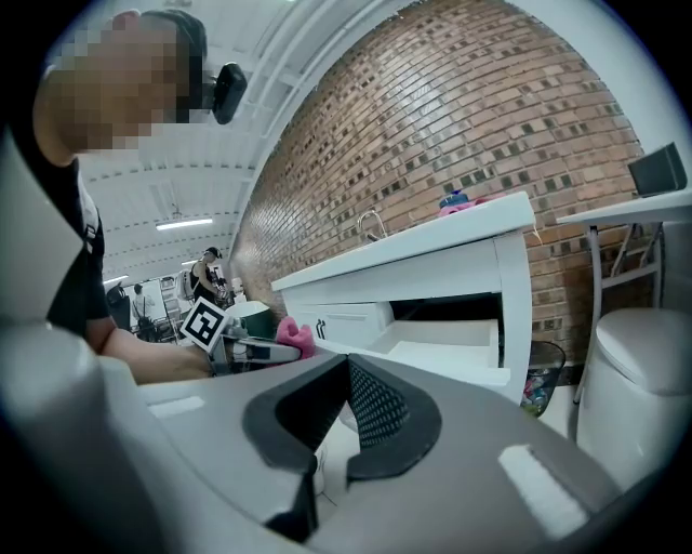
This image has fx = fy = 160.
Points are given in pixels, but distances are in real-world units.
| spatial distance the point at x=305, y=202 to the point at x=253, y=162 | 198 centimetres |
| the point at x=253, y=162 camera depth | 224 centimetres |
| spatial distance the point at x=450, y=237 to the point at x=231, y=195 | 411 centimetres |
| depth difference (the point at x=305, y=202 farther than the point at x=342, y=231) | 25 centimetres |
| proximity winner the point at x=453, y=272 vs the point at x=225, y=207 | the point at x=453, y=272 |
